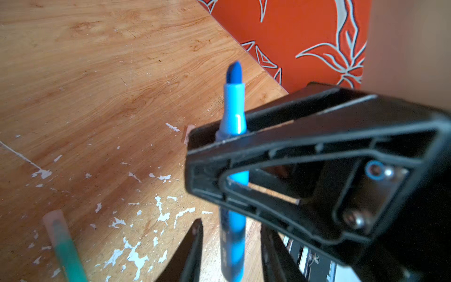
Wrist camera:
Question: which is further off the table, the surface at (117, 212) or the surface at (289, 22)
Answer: The surface at (289, 22) is higher.

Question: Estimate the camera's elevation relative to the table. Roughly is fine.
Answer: The camera is at 0.28 m.

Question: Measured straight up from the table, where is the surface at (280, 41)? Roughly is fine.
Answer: Its height is 0.06 m.

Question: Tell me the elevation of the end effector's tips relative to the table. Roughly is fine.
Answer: The tips are 0.18 m up.

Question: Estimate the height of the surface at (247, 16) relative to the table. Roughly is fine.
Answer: It's 0.05 m up.

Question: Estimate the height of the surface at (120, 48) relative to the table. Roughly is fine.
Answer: Its height is 0.00 m.

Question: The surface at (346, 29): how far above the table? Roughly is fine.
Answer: It's 0.20 m up.

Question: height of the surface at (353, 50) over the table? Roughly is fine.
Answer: Its height is 0.17 m.

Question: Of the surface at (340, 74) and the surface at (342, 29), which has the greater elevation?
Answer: It's the surface at (342, 29).

